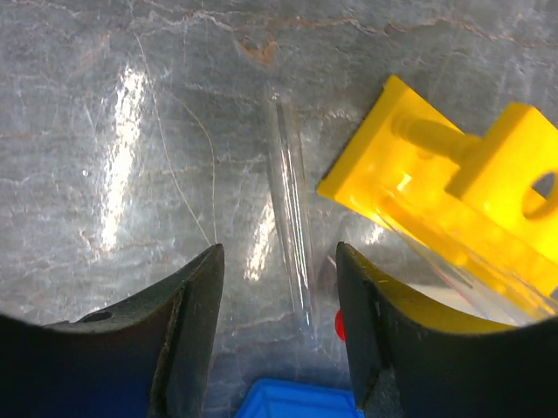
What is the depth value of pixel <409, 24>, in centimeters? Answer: 18.1
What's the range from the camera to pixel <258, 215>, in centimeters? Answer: 20.8
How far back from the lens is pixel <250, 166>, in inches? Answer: 7.6
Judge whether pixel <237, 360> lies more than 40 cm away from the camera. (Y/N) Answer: N.
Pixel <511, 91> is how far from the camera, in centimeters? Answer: 21.1
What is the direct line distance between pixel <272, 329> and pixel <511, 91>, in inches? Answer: 8.8
